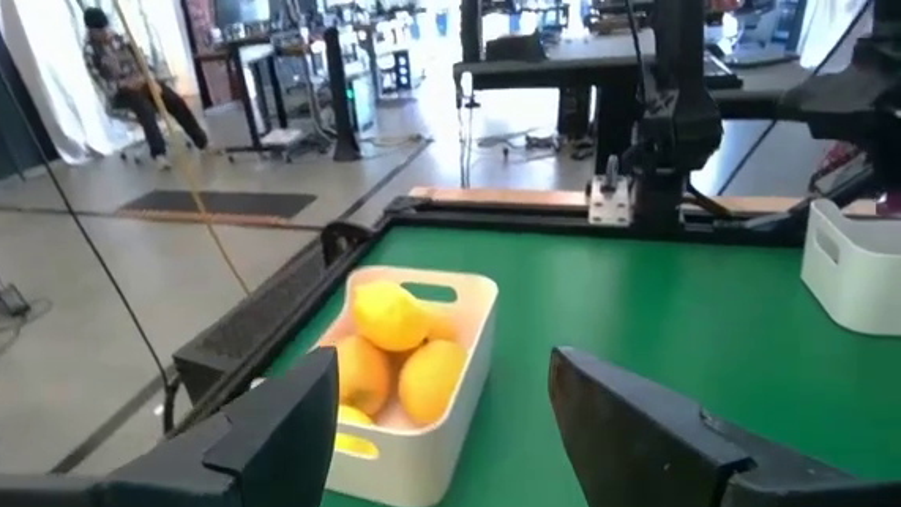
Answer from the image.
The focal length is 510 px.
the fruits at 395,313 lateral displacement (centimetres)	left by 1.5
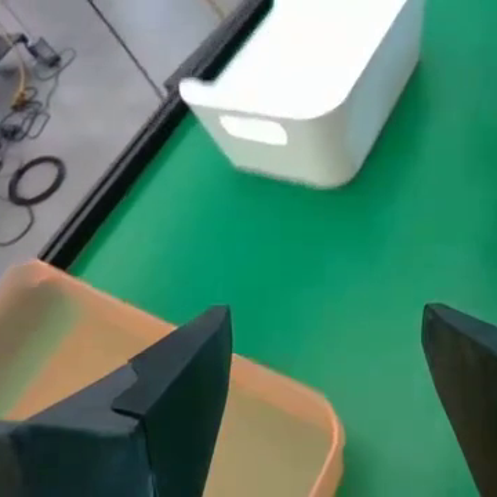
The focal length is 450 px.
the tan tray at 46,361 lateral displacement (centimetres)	left by 18.8
